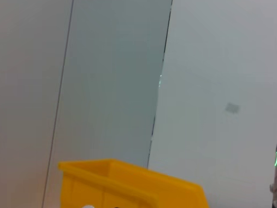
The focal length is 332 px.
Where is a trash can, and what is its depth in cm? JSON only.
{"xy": [128, 192], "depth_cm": 44.8}
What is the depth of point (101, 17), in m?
0.675
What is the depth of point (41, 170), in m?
0.585
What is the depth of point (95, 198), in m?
0.483
